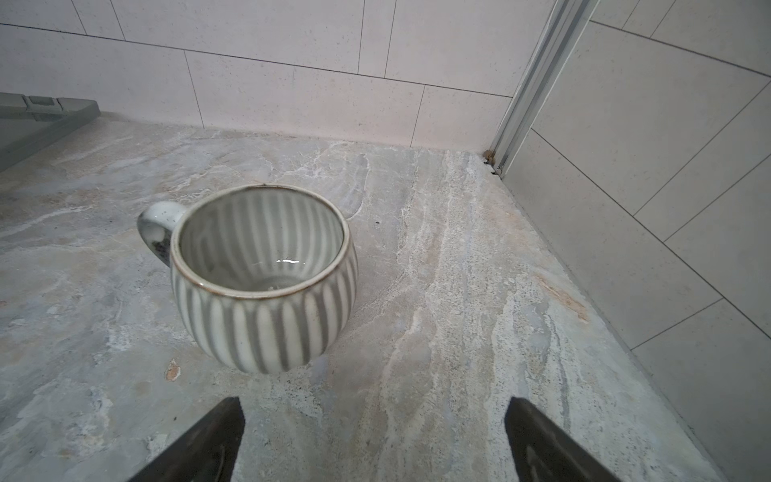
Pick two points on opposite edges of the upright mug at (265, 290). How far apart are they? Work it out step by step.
True size ≈ 10.4 cm
Edges: (255, 185), (274, 373)
Size in pixels = sqrt((274 - 255)^2 + (373 - 185)^2) = 189 px
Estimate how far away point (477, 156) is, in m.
0.418
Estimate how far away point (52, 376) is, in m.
0.152
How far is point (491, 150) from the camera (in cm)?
45.9
